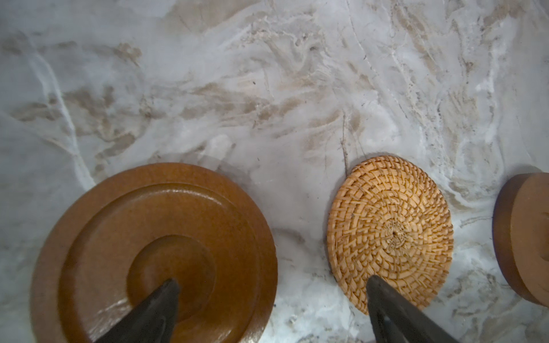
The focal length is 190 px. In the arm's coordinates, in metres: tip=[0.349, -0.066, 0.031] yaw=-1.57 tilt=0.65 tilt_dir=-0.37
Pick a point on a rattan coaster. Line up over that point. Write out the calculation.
Rattan coaster: at (389, 223)
Spot straight below the gripper: (266, 279)
Offset right in the image ≈ 0.088 m
Offset up in the image ≈ 0.026 m
Image right, in the arm's axes = (cos(yaw), sin(yaw)) = (cos(-1.57), sin(-1.57)) = (0.001, -1.000)
Image up, in the arm's axes = (-sin(yaw), cos(yaw)) = (1.000, 0.001)
Move = offset right × image right + offset up × image up = 0.088 × (0.001, -1.000) + 0.026 × (1.000, 0.001) = (0.026, -0.088) m
New position = tip + move = (0.349, -0.066) + (0.026, -0.088) = (0.375, -0.154) m
Length of the move = √(0.026² + (-0.088)²) = 0.092 m
Lined up already (within 0.02 m)? 0.092 ≥ 0.02, so no
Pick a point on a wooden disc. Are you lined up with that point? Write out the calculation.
Wooden disc: at (166, 220)
Spot straight below the gripper: (266, 279)
Offset right in the image ≈ -0.052 m
Offset up in the image ≈ 0.030 m
Image right, in the arm's axes = (cos(yaw), sin(yaw)) = (cos(-1.57), sin(-1.57)) = (0.001, -1.000)
Image up, in the arm's axes = (-sin(yaw), cos(yaw)) = (1.000, 0.001)
Move = offset right × image right + offset up × image up = -0.052 × (0.001, -1.000) + 0.030 × (1.000, 0.001) = (0.030, 0.052) m
New position = tip + move = (0.349, -0.066) + (0.030, 0.052) = (0.379, -0.014) m
Length of the move = √(0.030² + 0.052²) = 0.060 m
Lined up (within 0.02 m)? 0.060 ≥ 0.02, so no
